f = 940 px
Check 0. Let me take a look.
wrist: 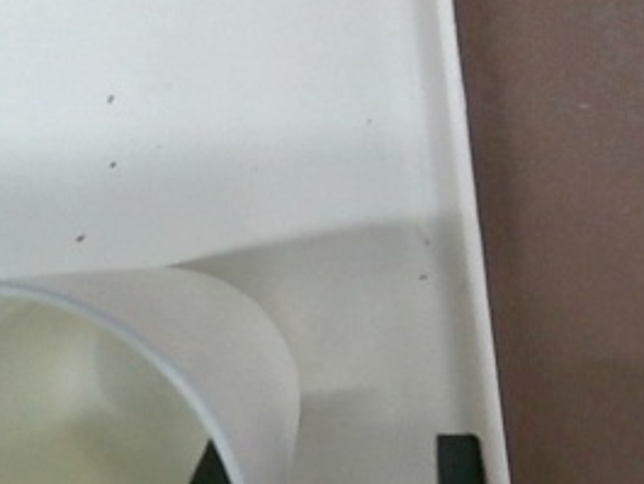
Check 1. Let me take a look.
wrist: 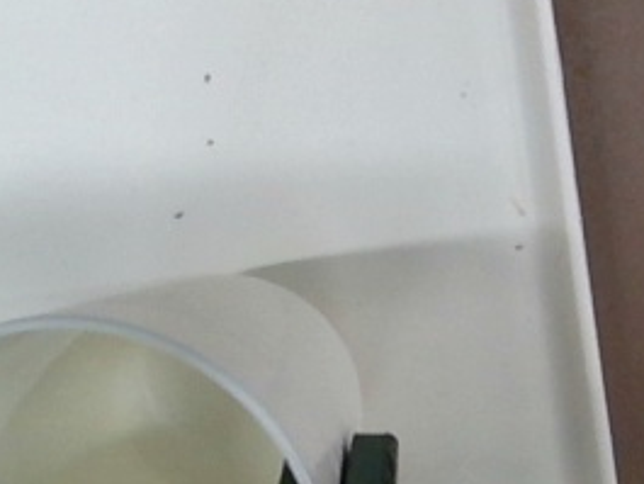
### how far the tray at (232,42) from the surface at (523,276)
Approximately 84mm

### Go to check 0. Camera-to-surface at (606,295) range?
Approximately 203mm

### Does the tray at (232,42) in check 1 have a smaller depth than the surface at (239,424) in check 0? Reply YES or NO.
NO

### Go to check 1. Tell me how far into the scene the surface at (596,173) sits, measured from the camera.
Approximately 205mm

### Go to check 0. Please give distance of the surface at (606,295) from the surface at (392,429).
Approximately 55mm

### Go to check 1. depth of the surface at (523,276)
Approximately 208mm

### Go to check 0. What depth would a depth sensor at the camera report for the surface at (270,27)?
Approximately 205mm

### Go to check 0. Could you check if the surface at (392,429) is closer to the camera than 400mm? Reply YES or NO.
YES

